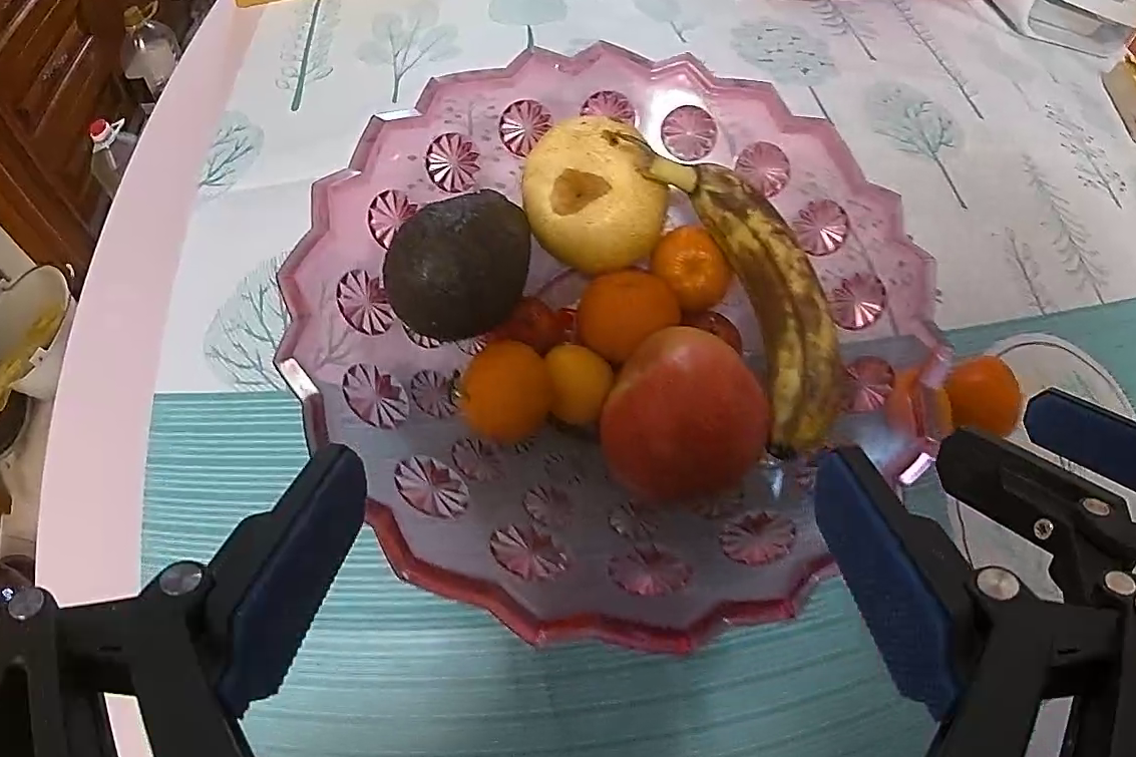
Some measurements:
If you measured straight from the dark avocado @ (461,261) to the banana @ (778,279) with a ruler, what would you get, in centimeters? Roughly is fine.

13

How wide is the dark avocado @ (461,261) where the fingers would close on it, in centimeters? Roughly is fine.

6

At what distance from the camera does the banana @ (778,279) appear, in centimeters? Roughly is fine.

26

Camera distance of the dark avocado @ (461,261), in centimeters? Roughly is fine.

23

